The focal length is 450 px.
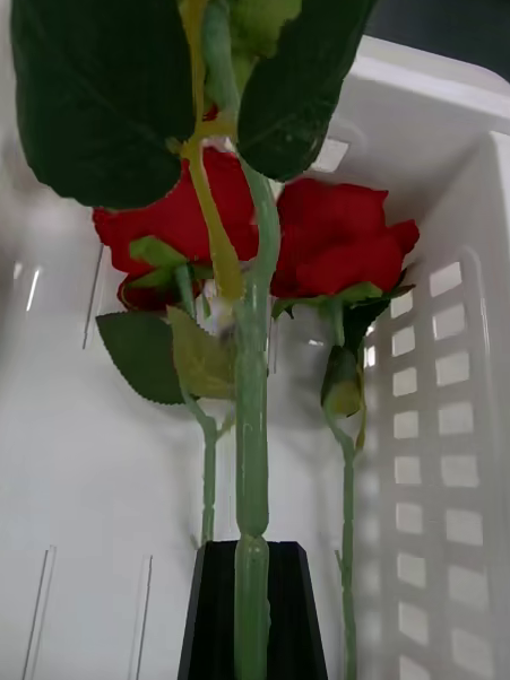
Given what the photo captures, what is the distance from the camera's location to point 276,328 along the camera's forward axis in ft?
0.909

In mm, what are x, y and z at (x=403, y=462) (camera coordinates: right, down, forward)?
(84, 70, 255)

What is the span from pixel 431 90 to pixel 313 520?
22.8 cm

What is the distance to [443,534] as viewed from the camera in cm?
21.9

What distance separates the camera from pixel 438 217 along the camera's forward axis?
0.259 m

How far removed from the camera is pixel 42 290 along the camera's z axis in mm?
248

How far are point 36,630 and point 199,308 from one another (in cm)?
17.7

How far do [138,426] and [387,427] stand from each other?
146 mm

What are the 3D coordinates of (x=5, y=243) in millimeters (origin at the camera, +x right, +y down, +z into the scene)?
(-142, -55, 247)

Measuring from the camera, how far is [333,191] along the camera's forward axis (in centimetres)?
23.5

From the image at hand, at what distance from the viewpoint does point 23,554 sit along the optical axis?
21.2 cm

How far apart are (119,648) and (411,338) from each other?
0.224 metres

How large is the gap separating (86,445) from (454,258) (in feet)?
0.724

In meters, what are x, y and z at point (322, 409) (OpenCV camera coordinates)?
(0.038, 0.040, 0.255)

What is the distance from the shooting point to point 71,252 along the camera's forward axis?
0.258 metres

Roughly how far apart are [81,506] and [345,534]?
14.3 centimetres

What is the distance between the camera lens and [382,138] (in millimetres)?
228

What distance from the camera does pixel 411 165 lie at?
9.47 inches
